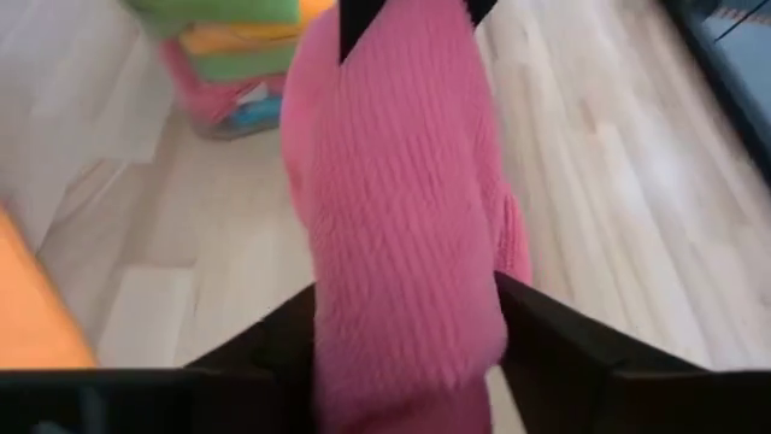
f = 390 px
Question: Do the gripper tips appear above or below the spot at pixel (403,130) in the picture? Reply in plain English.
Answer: The gripper tips appear below the spot at pixel (403,130) in the picture.

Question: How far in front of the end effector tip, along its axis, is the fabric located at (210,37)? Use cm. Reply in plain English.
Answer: Ignoring sideways offset, the fabric located at (210,37) is ahead of the fingertips along the tool axis by 14.5 cm.

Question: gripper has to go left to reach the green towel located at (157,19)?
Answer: Yes

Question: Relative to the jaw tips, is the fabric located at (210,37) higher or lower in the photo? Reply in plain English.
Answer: In the photo, the fabric located at (210,37) appears higher than the jaw tips.

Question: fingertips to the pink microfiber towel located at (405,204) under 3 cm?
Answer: No

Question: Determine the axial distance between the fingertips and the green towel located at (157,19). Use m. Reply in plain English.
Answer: Along the gripper's pointing direction, the green towel located at (157,19) lies ahead of the fingertips by 0.130 m.

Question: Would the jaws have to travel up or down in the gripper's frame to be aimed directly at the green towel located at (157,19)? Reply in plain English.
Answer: To aim directly at the green towel located at (157,19), the end effector must shift, in its own frame, up.

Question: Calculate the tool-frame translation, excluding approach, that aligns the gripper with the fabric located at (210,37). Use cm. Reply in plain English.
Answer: To line the gripper up with the fabric located at (210,37) in its own frame, it should move 10.8 cm to the left and 7.4 cm up.

